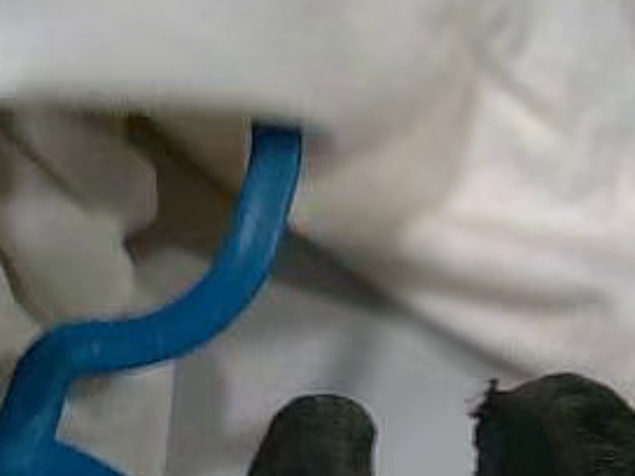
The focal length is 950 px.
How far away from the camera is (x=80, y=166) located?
5.56 inches

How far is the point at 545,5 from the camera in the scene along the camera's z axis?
21.5cm

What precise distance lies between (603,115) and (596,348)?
5.8 cm

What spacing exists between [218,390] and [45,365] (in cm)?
5.0

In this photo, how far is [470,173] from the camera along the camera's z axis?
0.614 feet

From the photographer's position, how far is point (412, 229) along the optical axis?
17.7 centimetres

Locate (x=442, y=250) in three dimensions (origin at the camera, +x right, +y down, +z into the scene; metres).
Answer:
(0.024, 0.003, 0.176)

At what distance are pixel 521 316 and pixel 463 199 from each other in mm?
26

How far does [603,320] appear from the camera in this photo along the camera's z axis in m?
0.182

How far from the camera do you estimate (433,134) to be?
185 mm

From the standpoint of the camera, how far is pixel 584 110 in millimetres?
208

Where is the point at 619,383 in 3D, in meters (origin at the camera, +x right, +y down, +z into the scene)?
(0.060, 0.029, 0.182)

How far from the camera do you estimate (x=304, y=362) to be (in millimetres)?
179

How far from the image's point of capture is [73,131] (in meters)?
0.140

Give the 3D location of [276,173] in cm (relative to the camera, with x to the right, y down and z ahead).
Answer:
(-0.6, -0.9, 14.2)
